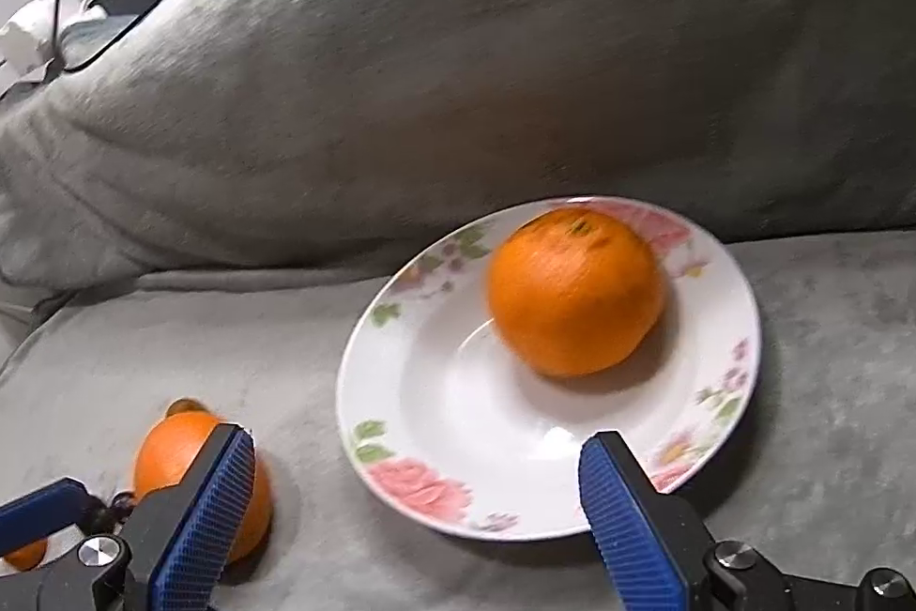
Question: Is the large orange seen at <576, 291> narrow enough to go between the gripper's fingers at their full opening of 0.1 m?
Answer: Yep

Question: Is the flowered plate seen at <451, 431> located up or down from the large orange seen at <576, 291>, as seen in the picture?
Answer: down

